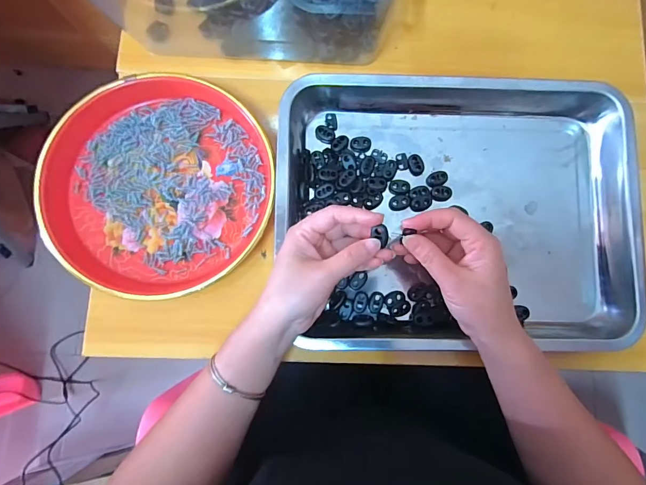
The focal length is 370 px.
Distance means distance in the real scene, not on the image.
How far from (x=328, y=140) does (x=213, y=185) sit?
0.13 metres

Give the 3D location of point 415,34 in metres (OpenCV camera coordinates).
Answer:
(0.109, -0.244, 0.421)

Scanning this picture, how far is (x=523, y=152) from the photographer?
0.38 meters

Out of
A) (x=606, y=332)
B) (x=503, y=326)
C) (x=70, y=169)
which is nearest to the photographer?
(x=503, y=326)

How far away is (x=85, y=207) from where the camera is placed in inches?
15.72

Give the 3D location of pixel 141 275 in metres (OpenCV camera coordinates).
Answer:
(-0.178, 0.033, 0.382)

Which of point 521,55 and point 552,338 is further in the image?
point 521,55

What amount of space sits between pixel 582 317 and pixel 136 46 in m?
0.56

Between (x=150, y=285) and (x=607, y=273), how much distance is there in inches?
18.34

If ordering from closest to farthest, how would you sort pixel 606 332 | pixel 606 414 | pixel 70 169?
1. pixel 606 332
2. pixel 70 169
3. pixel 606 414

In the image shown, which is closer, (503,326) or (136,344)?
(503,326)

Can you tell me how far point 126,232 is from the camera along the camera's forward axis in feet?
1.28

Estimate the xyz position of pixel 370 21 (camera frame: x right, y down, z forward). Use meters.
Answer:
(0.053, -0.240, 0.395)

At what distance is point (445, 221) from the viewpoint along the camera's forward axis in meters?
0.29

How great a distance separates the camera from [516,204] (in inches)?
14.93

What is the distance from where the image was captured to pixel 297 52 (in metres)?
0.41

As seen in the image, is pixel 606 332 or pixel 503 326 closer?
pixel 503 326

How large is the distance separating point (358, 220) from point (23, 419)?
3.277ft

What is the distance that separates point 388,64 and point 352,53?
42 millimetres

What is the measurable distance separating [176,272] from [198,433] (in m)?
0.16

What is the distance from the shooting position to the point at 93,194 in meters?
0.39

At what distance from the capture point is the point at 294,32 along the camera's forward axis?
1.326 feet

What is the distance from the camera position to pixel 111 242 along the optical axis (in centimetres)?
39.1
